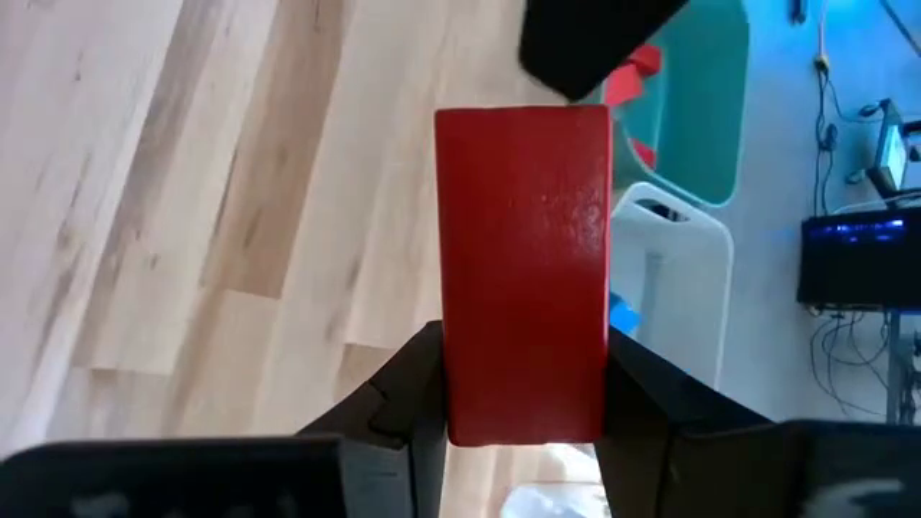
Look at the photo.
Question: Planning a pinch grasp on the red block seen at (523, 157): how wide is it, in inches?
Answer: Probably around 1.1 in.

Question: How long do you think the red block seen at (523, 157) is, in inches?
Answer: My estimate is 2.3 in.

